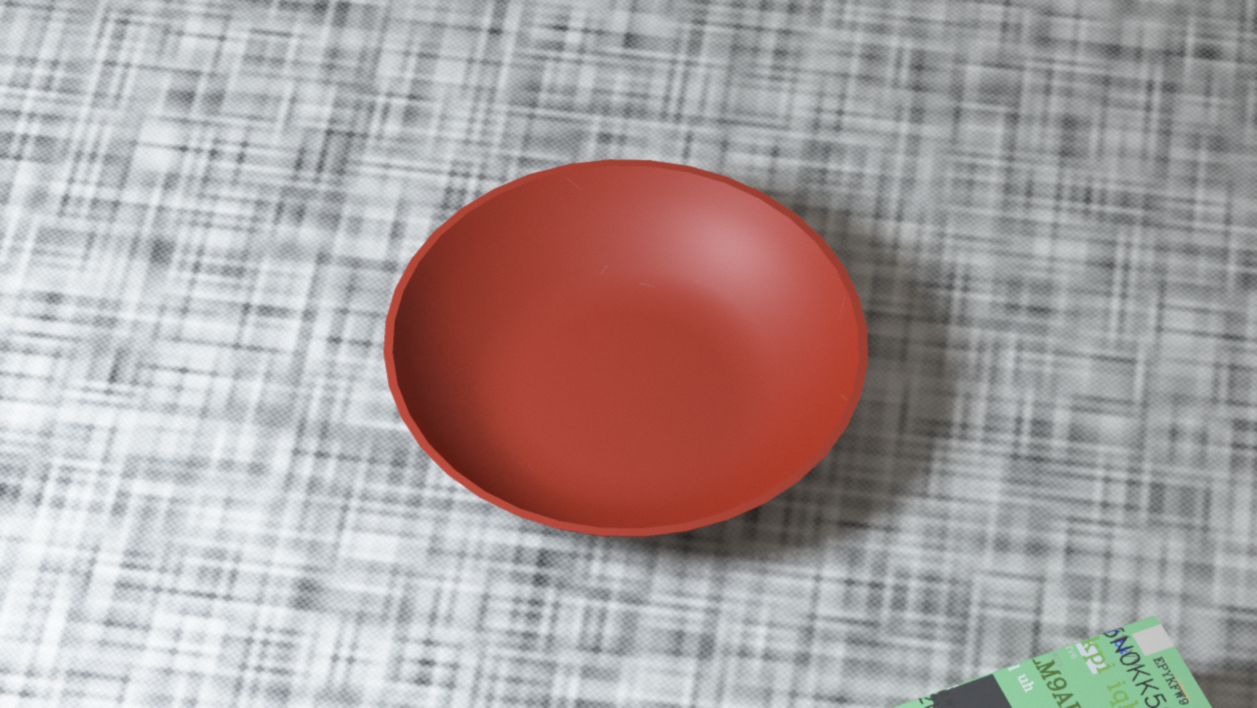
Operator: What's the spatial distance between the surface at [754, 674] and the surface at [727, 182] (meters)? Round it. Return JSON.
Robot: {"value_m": 0.2}
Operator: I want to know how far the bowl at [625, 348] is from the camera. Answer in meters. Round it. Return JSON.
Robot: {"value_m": 1.4}
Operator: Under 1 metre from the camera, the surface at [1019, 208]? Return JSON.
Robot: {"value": false}
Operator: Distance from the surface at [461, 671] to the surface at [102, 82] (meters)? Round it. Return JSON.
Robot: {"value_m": 0.3}
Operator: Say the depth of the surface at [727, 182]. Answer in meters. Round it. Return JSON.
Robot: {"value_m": 1.4}
